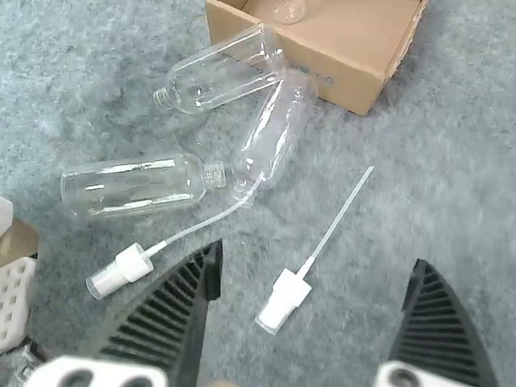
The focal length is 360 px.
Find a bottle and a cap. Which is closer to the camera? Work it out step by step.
Bottle: pixel (142, 185), depth ≈ 28.8 cm
Cap: pixel (291, 290), depth ≈ 25.7 cm
Comparison: 25.7 < 28.8
Closer to the camera: cap
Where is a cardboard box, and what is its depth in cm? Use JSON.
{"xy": [351, 43], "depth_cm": 36.4}
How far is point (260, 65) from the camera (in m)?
0.313
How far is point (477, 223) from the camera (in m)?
0.273
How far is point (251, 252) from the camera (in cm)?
27.0
